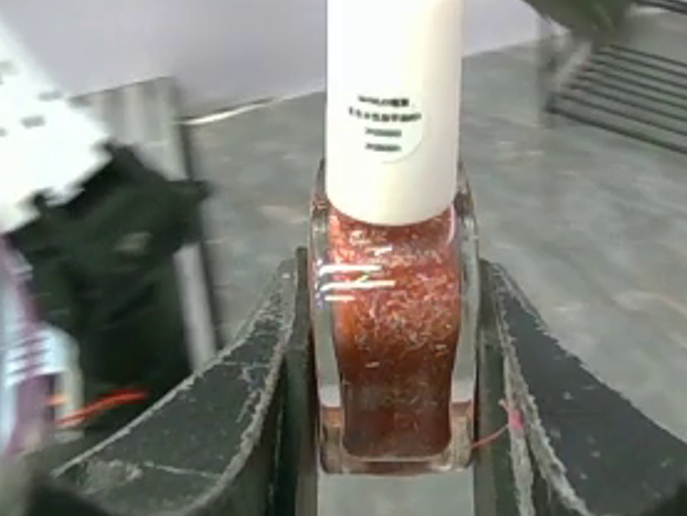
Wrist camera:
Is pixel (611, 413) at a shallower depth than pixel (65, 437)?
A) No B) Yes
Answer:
B) Yes
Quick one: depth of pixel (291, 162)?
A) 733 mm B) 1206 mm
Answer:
A) 733 mm
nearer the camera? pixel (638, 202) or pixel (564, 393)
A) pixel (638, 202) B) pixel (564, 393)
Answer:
B) pixel (564, 393)
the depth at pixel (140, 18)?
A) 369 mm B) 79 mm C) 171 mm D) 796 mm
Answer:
D) 796 mm
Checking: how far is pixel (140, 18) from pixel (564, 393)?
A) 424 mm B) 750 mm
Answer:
B) 750 mm
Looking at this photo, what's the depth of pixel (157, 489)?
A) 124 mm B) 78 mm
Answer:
B) 78 mm
